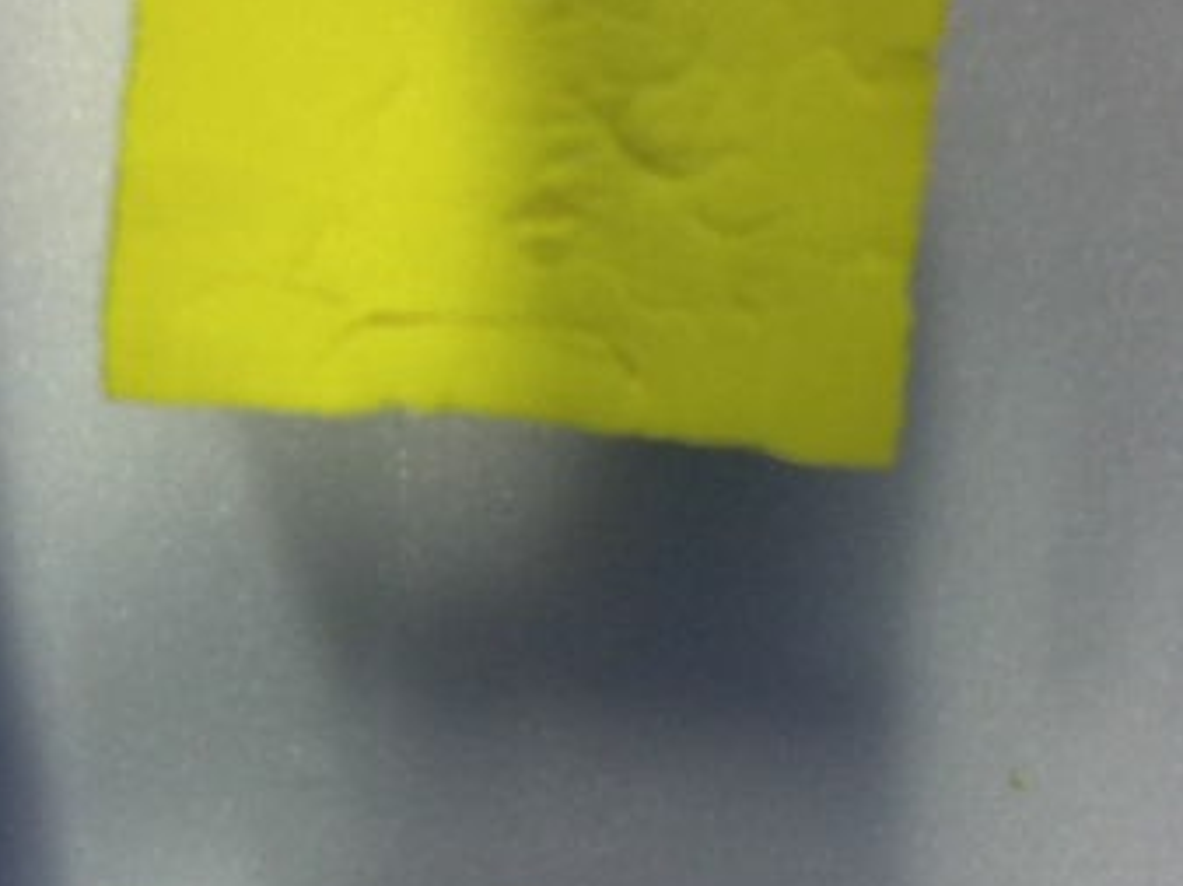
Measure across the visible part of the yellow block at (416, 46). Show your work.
Real span ~ 5.7 cm
Edge pixels: (135, 26), (931, 84)
Span in pixels = sqrt((931 - 135)**2 + (84 - 26)**2) = 798 px
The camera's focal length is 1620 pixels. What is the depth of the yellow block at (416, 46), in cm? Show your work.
Distance from the camera = focal length * real span / span in pixels = 1620 * 5.7 / 798 = 11.6 cm
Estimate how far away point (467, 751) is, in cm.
18.8
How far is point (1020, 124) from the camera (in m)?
0.179
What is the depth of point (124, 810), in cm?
18.7
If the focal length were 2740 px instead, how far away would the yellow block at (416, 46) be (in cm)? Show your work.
Distance from the camera = focal length * real span / span in pixels = 2740 * 5.7 / 798 = 19.6 cm
